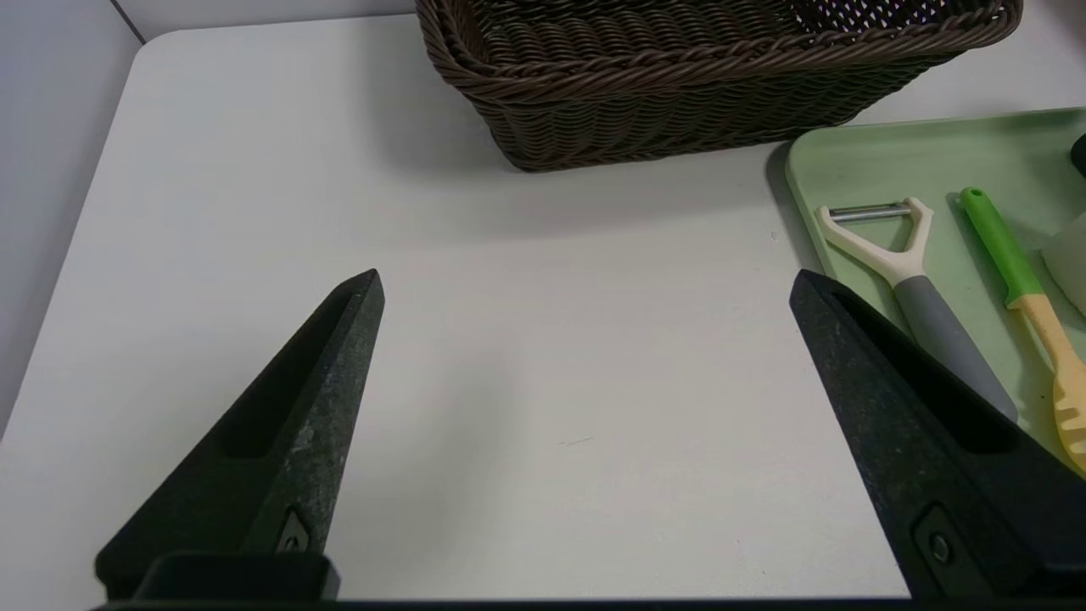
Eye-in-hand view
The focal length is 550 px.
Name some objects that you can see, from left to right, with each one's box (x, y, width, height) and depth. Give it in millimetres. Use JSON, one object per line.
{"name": "brown wicker basket", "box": [417, 0, 606, 171], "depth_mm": 239}
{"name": "green tray", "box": [786, 109, 300, 353], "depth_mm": 343}
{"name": "peeler with grey handle", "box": [816, 198, 201, 224], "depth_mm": 272}
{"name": "green and yellow spatula", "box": [960, 188, 126, 285], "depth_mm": 285}
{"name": "white cup", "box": [1042, 214, 44, 102], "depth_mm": 295}

